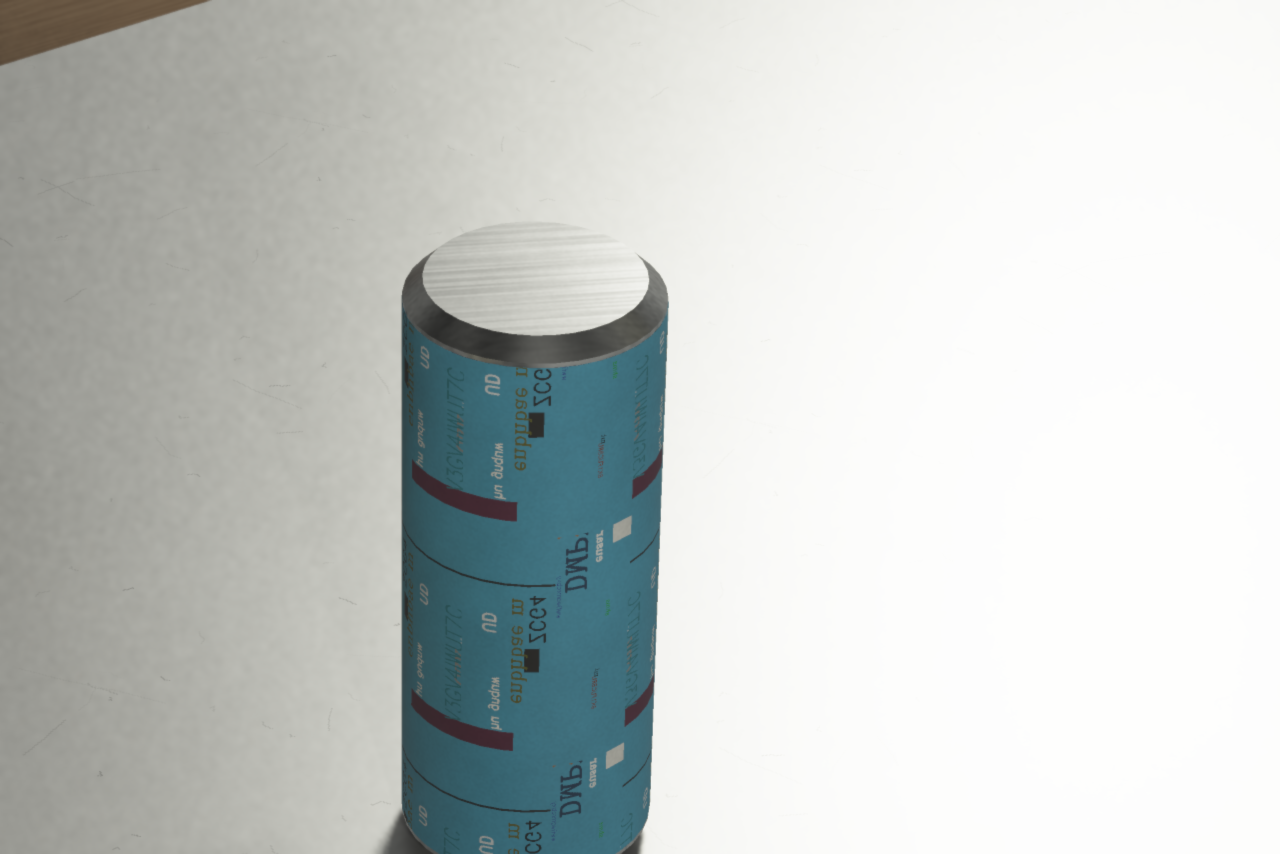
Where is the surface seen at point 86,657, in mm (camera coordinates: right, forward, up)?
(-124, 1009, -52)

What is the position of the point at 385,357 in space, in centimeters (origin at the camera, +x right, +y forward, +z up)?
(-6.4, 112.3, 1.7)

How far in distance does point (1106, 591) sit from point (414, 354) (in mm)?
225

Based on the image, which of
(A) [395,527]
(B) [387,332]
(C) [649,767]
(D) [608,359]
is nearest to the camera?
(D) [608,359]

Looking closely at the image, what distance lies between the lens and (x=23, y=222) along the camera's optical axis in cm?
117.5

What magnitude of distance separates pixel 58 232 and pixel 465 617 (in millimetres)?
302

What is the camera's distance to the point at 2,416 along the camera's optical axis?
1094 millimetres

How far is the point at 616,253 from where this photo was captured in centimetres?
90.1

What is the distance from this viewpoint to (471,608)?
2.971ft

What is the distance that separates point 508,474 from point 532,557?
0.020 metres

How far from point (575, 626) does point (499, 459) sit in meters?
0.043

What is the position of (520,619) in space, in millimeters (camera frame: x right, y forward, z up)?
(-24, 904, -39)

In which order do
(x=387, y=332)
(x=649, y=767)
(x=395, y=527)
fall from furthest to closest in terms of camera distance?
1. (x=387, y=332)
2. (x=395, y=527)
3. (x=649, y=767)

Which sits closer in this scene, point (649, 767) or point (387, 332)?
point (649, 767)

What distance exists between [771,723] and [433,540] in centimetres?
12.3

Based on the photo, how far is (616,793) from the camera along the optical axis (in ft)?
3.074

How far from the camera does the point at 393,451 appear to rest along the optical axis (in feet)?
3.563

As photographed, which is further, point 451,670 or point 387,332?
point 387,332

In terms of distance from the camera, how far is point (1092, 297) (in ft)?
3.800

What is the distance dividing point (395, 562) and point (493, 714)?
0.438ft

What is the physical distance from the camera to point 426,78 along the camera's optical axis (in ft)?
4.101

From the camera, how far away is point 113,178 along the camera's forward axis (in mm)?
1197
